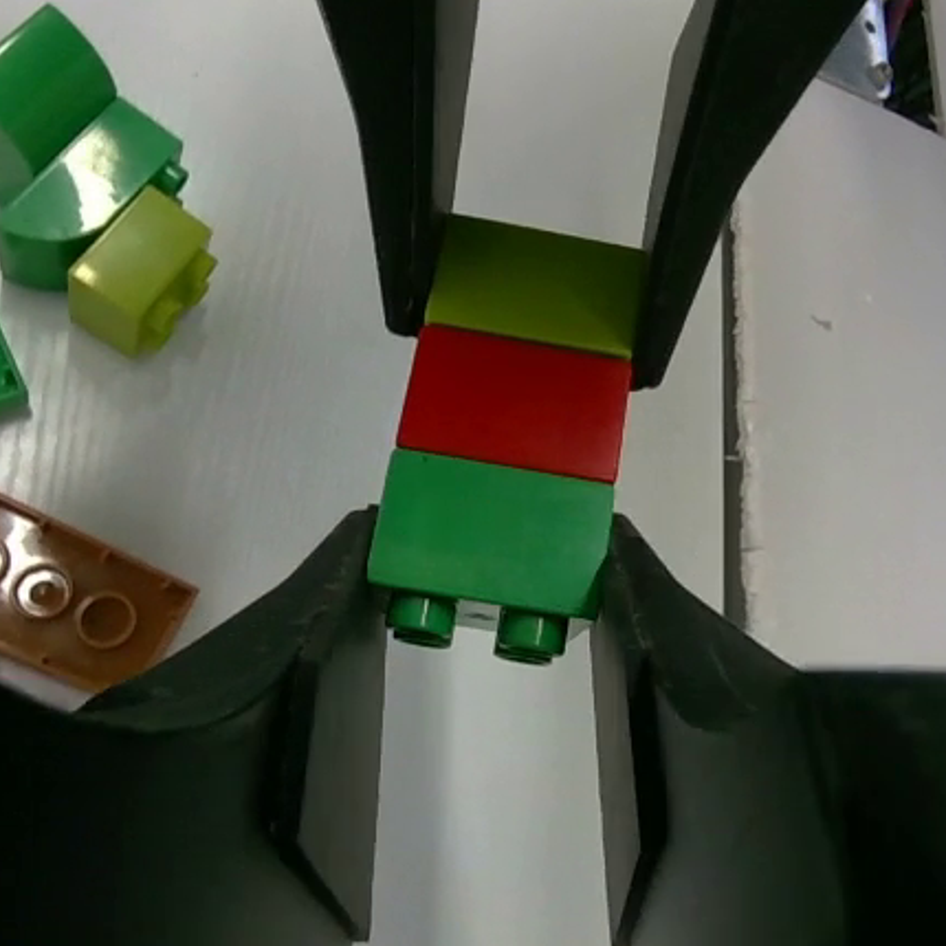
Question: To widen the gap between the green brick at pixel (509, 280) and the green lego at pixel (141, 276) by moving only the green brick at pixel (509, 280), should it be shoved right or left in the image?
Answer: Right

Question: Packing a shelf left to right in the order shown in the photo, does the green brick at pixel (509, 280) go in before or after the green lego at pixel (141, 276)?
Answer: After

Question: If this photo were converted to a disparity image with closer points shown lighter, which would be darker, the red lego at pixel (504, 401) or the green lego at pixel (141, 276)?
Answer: The green lego

